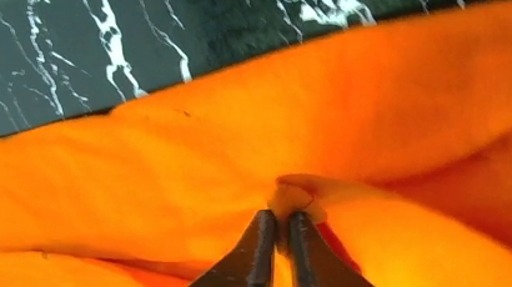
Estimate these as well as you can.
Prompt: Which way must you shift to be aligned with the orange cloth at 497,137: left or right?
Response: right

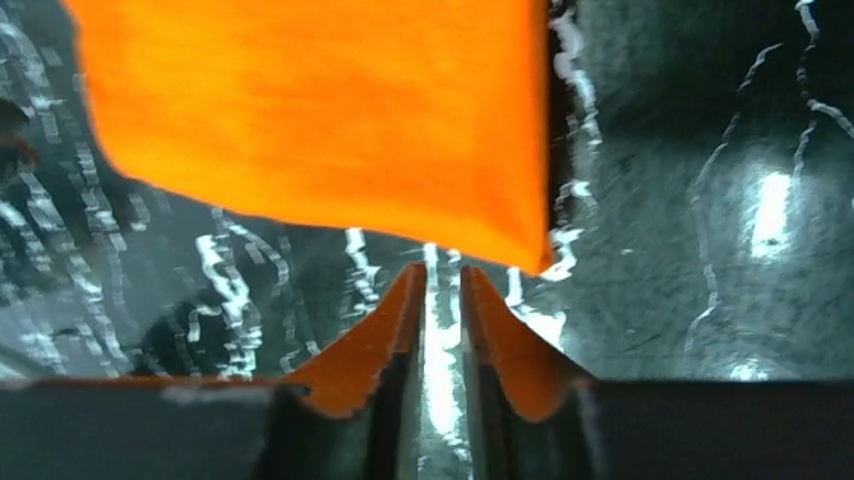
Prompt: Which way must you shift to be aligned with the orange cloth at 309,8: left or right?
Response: left

